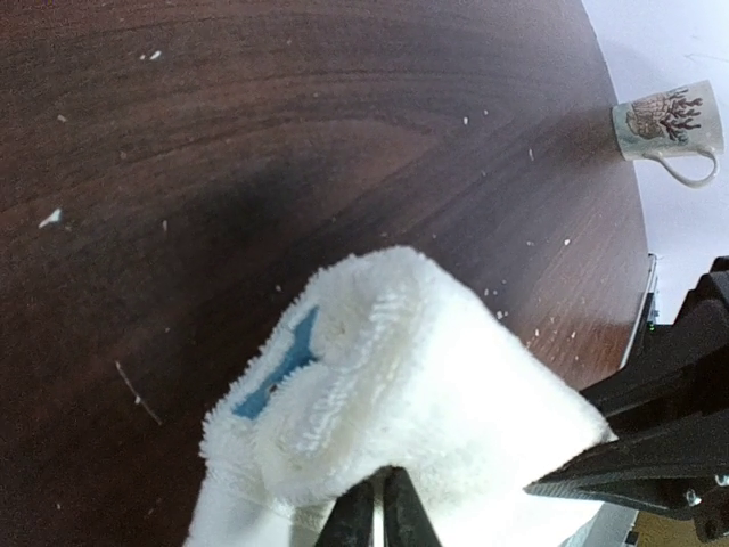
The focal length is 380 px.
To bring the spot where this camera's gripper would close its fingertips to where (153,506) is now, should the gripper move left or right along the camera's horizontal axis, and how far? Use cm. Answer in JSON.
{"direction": "left", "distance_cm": 5.6}

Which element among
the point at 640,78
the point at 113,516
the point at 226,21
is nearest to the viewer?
the point at 113,516

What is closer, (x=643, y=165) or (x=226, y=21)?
(x=226, y=21)

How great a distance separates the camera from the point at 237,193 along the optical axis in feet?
0.302

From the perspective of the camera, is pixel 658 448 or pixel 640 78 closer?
pixel 658 448

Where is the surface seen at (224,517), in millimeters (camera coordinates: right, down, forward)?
(-38, 59, 81)

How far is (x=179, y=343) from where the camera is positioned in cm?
8.2

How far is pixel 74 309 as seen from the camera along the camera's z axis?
0.215 feet

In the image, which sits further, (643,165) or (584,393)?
(643,165)

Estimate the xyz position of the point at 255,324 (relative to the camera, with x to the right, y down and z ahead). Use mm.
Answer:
(-30, 10, 95)

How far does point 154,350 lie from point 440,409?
6.5cm

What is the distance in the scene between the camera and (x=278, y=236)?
10.0 cm

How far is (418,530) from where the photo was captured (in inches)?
2.48

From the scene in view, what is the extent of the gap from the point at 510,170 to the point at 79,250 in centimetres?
18.8

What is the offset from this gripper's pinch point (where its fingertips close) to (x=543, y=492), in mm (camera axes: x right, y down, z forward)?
(52, 12, 7)

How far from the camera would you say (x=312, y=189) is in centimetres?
10.7

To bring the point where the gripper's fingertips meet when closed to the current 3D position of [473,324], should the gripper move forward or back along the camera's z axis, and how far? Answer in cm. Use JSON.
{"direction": "back", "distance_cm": 1.7}

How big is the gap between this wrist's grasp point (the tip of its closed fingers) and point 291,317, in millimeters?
50

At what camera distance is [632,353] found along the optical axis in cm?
38.6

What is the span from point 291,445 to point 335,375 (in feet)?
0.062

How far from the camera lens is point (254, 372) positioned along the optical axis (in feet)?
0.304

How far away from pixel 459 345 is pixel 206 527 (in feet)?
0.261

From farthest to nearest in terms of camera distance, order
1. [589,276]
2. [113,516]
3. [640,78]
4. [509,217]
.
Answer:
[640,78]
[589,276]
[509,217]
[113,516]

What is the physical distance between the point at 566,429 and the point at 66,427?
0.405ft

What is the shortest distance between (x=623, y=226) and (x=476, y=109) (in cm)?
31.1

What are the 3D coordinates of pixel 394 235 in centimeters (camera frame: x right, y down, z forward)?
(0.7, -1.7, 12.8)

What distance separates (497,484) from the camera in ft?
0.304
